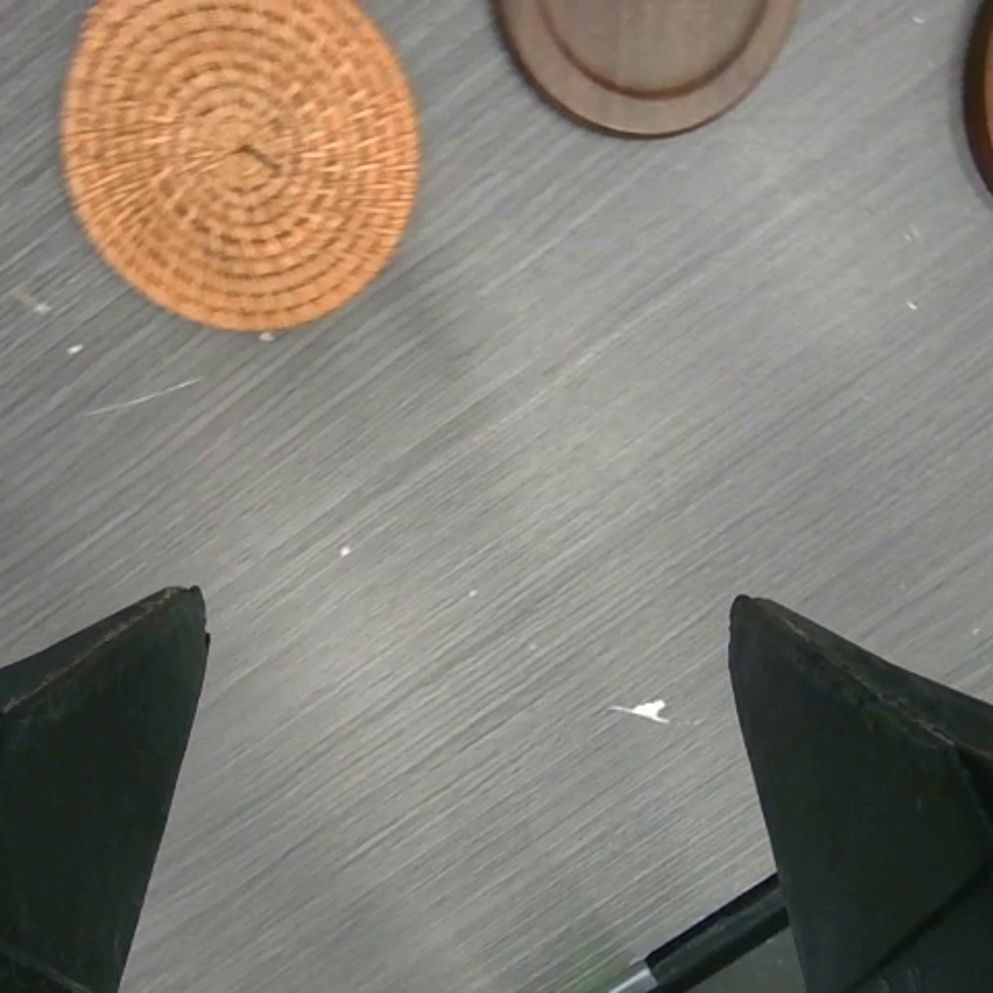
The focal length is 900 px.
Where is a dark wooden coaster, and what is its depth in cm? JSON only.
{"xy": [646, 63], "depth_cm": 25.4}
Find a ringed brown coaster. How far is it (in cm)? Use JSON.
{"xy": [238, 129], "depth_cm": 24.7}
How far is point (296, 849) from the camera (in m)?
0.326
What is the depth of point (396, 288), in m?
0.270
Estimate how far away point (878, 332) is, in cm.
29.6
